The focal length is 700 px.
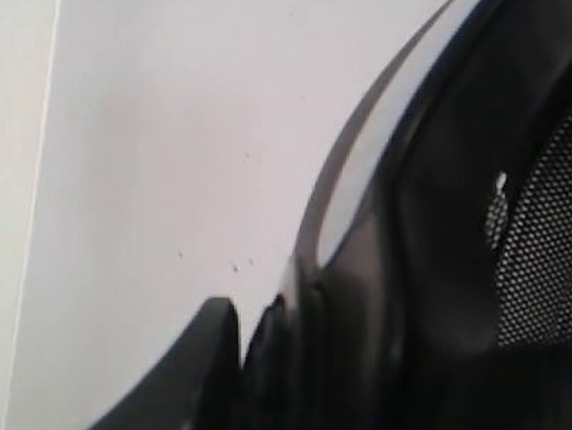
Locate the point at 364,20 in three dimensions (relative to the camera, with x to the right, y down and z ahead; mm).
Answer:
(87, -216, 768)

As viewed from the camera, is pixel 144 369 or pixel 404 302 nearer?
pixel 404 302

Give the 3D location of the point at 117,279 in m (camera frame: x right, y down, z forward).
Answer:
(-0.242, 0.091, 1.038)

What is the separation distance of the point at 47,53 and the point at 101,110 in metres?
0.14

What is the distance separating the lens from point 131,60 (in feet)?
3.27

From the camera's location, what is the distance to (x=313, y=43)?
0.81 m

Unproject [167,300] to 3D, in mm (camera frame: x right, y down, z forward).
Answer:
(-160, 115, 979)

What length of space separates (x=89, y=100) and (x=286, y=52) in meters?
0.37

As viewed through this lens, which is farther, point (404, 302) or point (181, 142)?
point (181, 142)

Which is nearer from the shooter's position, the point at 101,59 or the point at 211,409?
the point at 211,409

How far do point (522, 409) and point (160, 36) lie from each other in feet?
3.09

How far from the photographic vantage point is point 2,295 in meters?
1.15

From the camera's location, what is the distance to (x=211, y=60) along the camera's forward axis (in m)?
0.91

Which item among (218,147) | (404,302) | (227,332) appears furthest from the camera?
(218,147)

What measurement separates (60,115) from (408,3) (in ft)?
1.99

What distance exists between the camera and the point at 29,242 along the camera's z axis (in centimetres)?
116.2

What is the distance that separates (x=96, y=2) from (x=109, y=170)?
0.25 meters

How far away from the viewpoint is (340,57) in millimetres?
790

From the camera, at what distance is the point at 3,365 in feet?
3.92

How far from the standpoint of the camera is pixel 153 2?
96.2cm

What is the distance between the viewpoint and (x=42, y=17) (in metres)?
1.05

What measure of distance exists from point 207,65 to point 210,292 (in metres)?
0.29

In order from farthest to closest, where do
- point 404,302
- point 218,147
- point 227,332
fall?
point 218,147
point 227,332
point 404,302
